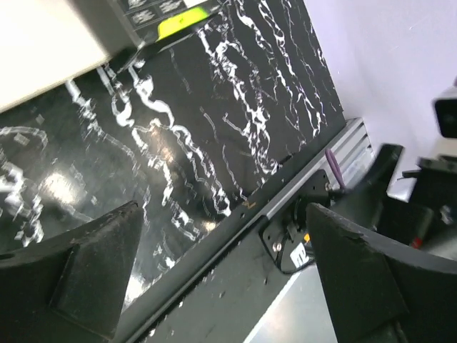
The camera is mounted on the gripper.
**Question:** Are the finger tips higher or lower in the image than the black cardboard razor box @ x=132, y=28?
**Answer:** In the image, the finger tips appear lower than the black cardboard razor box @ x=132, y=28.

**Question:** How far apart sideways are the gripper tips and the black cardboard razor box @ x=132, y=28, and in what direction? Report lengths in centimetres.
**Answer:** 7.1 cm to the left, roughly.

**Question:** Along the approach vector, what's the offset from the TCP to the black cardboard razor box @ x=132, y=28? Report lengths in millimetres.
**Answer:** About 132 mm.

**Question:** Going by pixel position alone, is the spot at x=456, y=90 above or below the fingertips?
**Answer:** The spot at x=456, y=90 appears above the fingertips in the photo.

